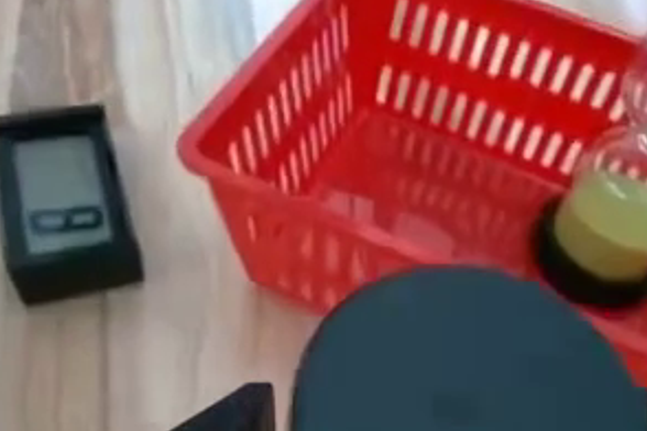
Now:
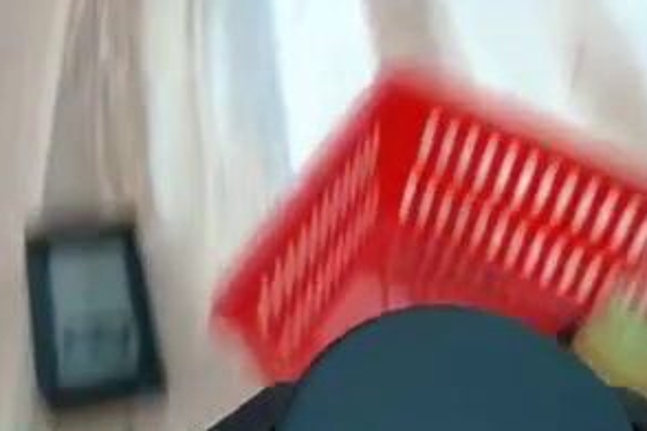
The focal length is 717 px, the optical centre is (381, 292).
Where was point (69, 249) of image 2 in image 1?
[36, 138]
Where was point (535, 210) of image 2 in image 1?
[512, 86]
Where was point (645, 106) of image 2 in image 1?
[621, 12]
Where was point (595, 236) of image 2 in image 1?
[574, 105]
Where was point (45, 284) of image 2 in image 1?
[11, 174]
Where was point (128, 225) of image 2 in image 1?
[96, 118]
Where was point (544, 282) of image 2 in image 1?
[527, 166]
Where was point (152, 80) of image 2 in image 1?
out of view
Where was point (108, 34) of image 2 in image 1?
out of view
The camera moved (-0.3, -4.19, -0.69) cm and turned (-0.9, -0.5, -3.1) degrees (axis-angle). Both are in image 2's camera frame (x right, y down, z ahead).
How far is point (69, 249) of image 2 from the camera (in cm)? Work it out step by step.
Match in image 1: (36, 138)
Lens distortion: small
With the camera's turn undone = (36, 138) rotated by (0.9, 0.5, 3.1) degrees = (52, 109)
Shift in y = 109 − 249 = -140 px
Pixels from centre = 109 − 292 = -183 px
Depth = (focal length × move down − pixels from centre × move ahead) ÷ shift = (717 × (-4.19) − (-183) × (-0.69)) ÷ (-140) = (-3004.23 − 126.27) ÷ (-140) = -3130.5 ÷ (-140) = 22.4 cm
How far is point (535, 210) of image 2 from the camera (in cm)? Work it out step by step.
Match in image 1: (512, 86)
Lens distortion: small
With the camera's turn undone = (512, 86) rotated by (0.9, 0.5, 3.1) degrees = (530, 81)
Shift in y = 81 − 210 = -129 px
Pixels from centre = 81 − 292 = -211 px
Depth = (focal length × move down − pixels from centre × move ahead) ÷ shift = (717 × (-4.19) − (-211) × (-0.69)) ÷ (-129) = (-3004.23 − 145.59) ÷ (-129) = -3149.82 ÷ (-129) = 24.4 cm
